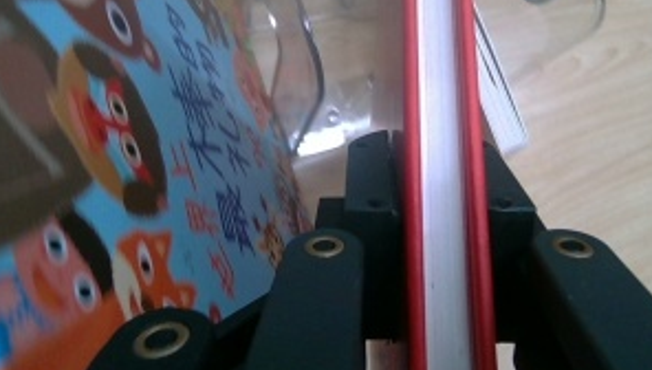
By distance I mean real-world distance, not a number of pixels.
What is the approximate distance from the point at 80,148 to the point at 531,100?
371mm

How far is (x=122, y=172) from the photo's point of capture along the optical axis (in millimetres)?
114

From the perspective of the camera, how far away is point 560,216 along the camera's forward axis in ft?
1.22

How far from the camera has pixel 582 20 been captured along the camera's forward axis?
253mm

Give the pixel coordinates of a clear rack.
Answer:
(289, 67)

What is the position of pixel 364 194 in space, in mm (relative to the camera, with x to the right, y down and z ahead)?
(7, 2, 85)

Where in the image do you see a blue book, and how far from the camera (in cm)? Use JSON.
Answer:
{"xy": [102, 155], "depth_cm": 10.8}

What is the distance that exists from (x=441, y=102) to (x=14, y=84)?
7.6 centimetres

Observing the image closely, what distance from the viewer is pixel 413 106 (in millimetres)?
79

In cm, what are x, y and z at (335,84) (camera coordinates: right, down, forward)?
(0.8, -7.4, 35.3)

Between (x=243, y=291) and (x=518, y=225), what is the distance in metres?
0.11

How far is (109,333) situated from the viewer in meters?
0.09

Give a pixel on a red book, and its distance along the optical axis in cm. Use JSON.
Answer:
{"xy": [439, 67], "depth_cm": 8.1}

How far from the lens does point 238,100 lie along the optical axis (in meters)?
0.24

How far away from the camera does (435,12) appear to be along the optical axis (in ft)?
0.28

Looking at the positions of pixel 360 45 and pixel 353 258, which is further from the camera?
pixel 360 45

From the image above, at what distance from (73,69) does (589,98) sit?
418 millimetres

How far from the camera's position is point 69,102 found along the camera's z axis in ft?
0.34

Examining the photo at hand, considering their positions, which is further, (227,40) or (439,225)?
(227,40)

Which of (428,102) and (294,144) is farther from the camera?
(294,144)
